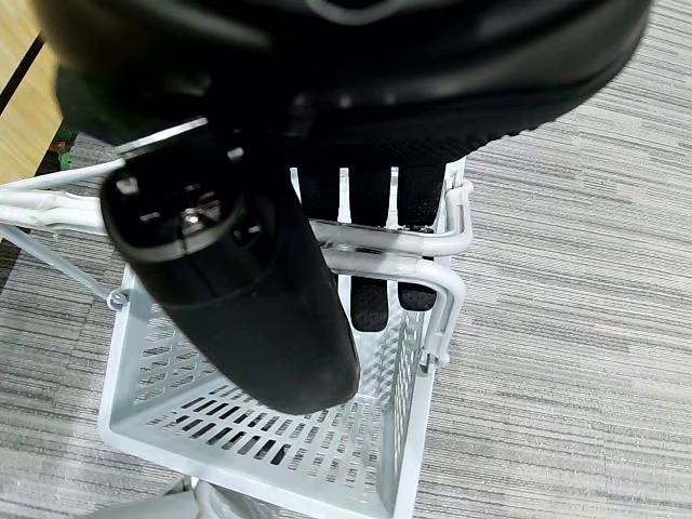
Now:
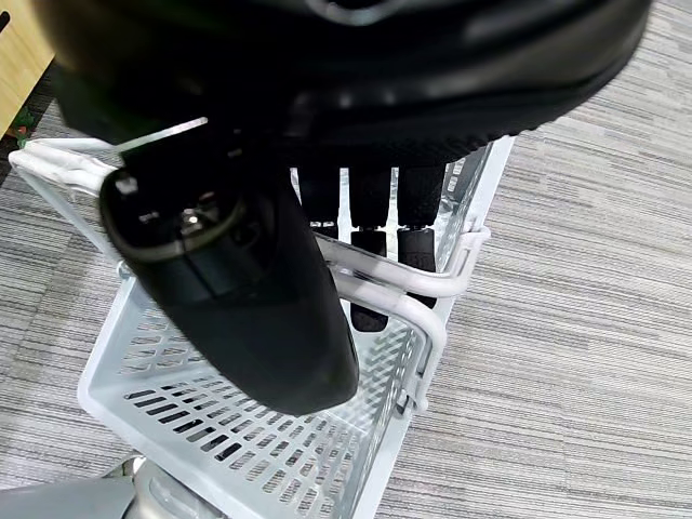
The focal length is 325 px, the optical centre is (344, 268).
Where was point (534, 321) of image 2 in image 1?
[572, 324]
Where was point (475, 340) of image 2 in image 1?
[511, 344]
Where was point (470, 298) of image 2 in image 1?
[506, 302]
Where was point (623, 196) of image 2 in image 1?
[663, 191]
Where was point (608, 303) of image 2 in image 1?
[649, 304]
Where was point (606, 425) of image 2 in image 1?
[647, 429]
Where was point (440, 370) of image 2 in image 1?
[476, 375]
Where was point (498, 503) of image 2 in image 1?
[538, 508]
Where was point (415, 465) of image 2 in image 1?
[453, 470]
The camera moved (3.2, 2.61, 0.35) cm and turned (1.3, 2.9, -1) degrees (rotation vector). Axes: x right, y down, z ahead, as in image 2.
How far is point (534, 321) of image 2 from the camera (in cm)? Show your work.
Match in image 1: (572, 324)
Lens distortion: small
Corrected for the turn = (572, 324) rotated by (-1.3, -2.9, 1) degrees = (548, 333)
Parallax in x = 548 − 534 = 14 px
Pixels from centre = 548 − 344 = 204 px
Depth = (focal length × move right − pixels from centre × move ahead) ÷ parallax = (325 × 3.2 − 204 × 0.35) ÷ 14 = (1040 − 71.4) ÷ 14 = 968.6 ÷ 14 = 69.2 cm
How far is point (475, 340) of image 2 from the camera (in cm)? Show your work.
Match in image 1: (511, 344)
Lens distortion: small
Corrected for the turn = (511, 344) rotated by (-1.3, -2.9, 1) degrees = (490, 353)
Parallax in x = 490 − 475 = 15 px
Pixels from centre = 490 − 344 = 146 px
Depth = (focal length × move right − pixels from centre × move ahead) ÷ parallax = (325 × 3.2 − 146 × 0.35) ÷ 15 = (1040 − 51.1) ÷ 15 = 988.9 ÷ 15 = 65.9 cm
